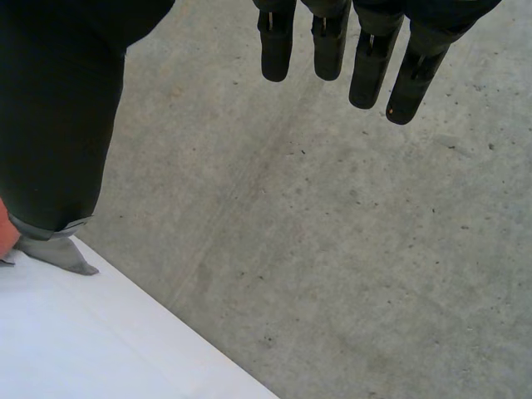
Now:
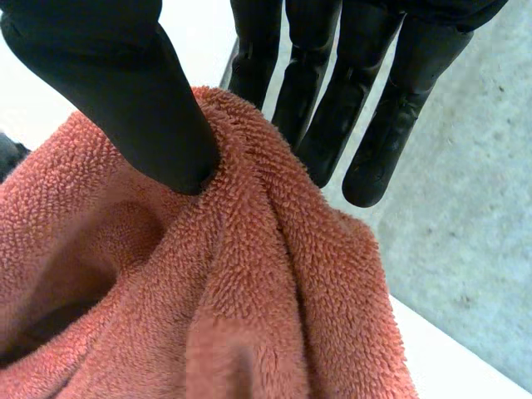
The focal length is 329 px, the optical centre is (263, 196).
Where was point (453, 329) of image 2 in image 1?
[256, 369]
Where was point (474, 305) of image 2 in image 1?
[274, 344]
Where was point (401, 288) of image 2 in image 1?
[215, 330]
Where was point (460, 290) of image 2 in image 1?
[263, 330]
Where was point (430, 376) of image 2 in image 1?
out of view
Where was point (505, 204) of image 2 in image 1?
[302, 251]
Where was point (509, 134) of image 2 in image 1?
[306, 190]
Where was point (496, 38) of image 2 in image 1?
[301, 109]
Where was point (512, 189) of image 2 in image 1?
[307, 238]
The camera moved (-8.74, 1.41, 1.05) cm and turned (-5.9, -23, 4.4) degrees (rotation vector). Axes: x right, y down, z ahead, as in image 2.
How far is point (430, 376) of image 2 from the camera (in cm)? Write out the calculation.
Same point in image 1: out of view, so can't triangulate
Depth ≈ 45.4 cm
